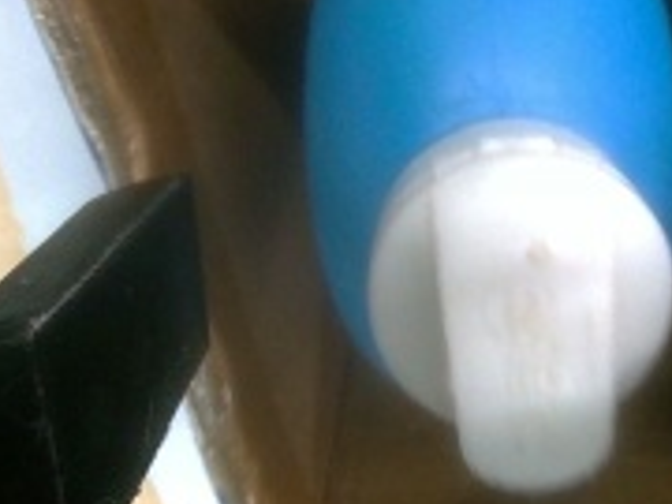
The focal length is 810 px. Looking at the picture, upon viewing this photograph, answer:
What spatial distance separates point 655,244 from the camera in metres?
0.066

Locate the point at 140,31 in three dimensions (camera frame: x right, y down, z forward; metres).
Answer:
(-0.030, -0.034, 0.126)

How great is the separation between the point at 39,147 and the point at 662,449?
24.0 cm

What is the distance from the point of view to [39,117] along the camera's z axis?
298 mm

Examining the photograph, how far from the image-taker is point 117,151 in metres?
0.102

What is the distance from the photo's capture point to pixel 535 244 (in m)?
0.064

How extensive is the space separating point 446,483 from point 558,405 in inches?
4.08

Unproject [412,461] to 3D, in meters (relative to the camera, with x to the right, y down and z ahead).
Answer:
(0.016, 0.043, 0.172)

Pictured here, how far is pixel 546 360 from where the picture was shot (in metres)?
0.065

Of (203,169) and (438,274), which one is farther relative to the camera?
(203,169)

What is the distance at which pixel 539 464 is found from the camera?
0.067 m

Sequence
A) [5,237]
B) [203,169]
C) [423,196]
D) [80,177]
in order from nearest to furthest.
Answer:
[423,196] < [203,169] < [80,177] < [5,237]

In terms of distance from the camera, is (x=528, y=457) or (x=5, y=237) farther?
(x=5, y=237)

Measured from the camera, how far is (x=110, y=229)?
87mm

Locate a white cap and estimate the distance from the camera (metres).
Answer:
(528, 311), 0.065 metres

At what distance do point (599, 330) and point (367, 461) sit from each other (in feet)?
0.388

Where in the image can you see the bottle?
(498, 69)

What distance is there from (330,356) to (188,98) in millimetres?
77

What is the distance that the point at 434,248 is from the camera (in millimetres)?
66
